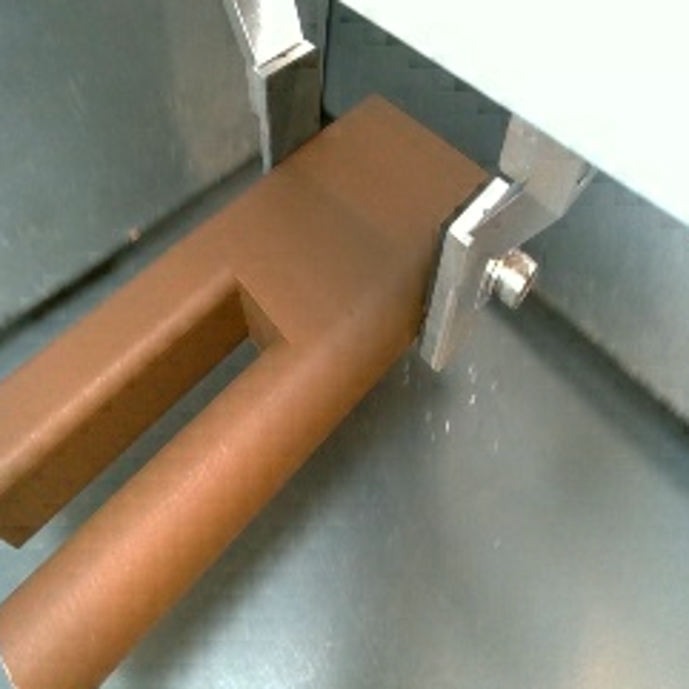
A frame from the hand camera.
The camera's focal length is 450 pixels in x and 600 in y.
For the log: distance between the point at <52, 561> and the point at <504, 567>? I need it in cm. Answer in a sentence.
I'd say 12.4 cm.
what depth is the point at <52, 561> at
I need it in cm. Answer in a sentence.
I'd say 10.6 cm.
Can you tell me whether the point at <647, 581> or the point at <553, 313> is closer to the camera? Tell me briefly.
Should be the point at <647, 581>.
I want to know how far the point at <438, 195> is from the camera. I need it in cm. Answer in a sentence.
The depth is 15.6 cm.
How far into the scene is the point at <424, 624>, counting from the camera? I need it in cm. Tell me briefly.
Close to 12.9 cm.
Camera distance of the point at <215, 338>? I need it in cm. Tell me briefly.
Looks like 14.9 cm.
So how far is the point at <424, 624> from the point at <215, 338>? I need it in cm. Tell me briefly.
About 9.3 cm.
